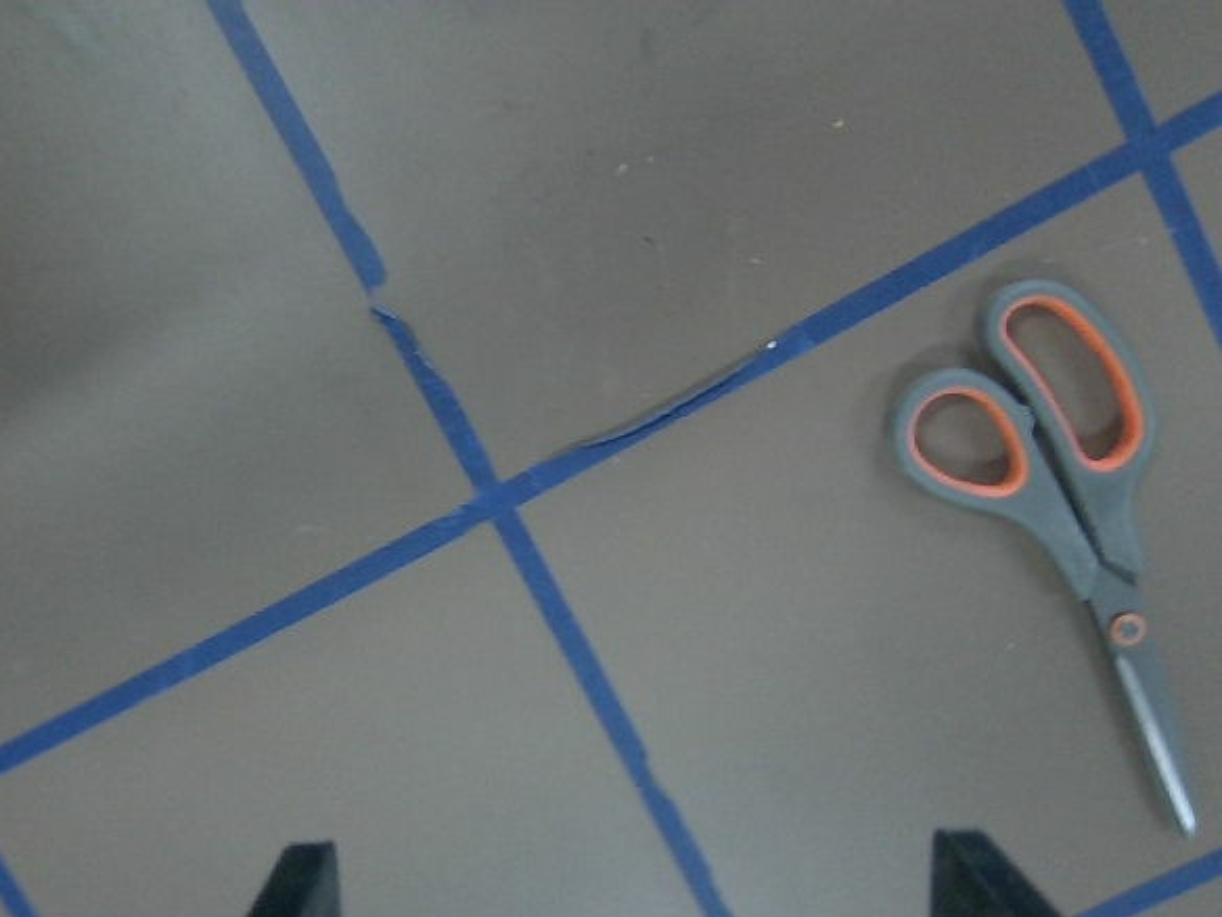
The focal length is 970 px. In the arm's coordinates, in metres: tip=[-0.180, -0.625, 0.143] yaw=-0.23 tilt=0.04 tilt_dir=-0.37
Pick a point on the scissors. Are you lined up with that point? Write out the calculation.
Scissors: at (1070, 497)
Where the gripper would land: (574, 614)
Error right in the image ≈ 0.169 m
Error up in the image ≈ 0.038 m
Image right, in the arm's axes = (cos(yaw), sin(yaw)) = (cos(-0.23), sin(-0.23)) = (0.974, -0.228)
Image up, in the arm's axes = (-sin(yaw), cos(yaw)) = (0.228, 0.974)
Move = error right × image right + error up × image up = 0.169 × (0.974, -0.228) + 0.038 × (0.228, 0.974) = (0.173, -0.002) m
Target = tip + move = (-0.180, -0.625) + (0.173, -0.002) = (-0.007, -0.627) m
Length of the move = √(0.173² + (-0.002)²) = 0.173 m
Lined up (within 0.02 m)? 0.173 ≥ 0.02, so no
